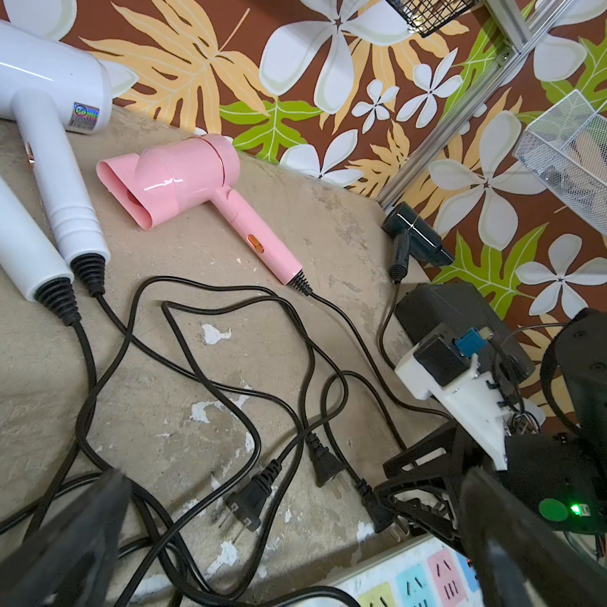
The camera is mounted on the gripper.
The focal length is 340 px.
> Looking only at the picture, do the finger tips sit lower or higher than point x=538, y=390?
lower
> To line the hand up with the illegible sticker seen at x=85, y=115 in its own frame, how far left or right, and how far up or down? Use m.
0.215 m to the left, 0.088 m up
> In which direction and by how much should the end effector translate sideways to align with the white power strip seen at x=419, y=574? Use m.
0.094 m to the right
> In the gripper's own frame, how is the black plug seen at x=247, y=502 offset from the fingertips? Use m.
0.036 m to the left, 0.136 m down, 0.088 m forward
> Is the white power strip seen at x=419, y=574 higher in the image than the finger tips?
no
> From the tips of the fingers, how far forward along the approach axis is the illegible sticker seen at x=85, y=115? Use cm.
32.1 cm
